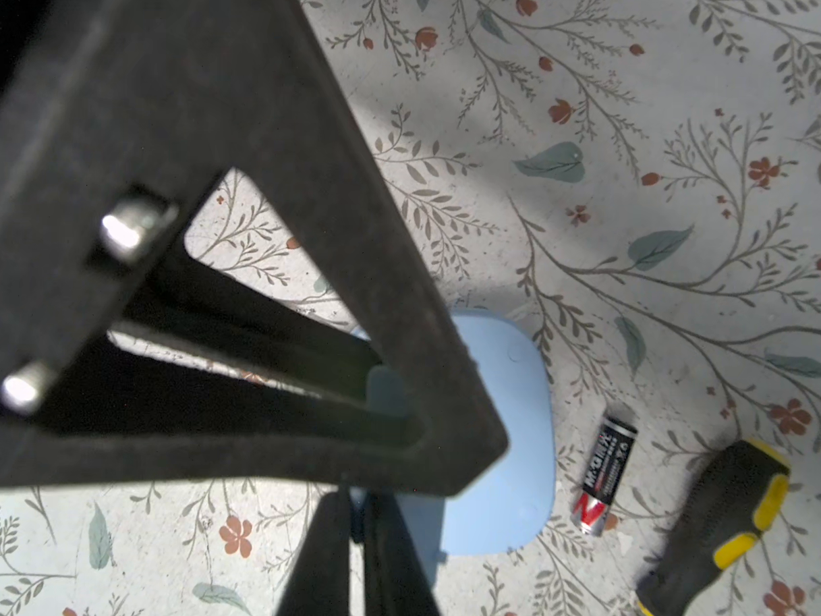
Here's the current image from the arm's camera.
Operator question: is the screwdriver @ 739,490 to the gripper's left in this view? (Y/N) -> N
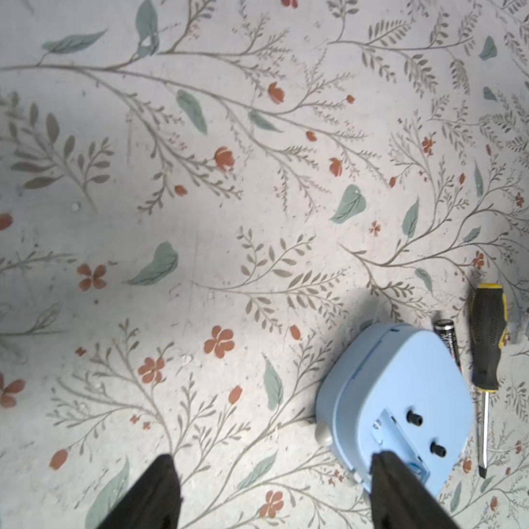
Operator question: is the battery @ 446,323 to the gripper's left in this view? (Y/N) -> N
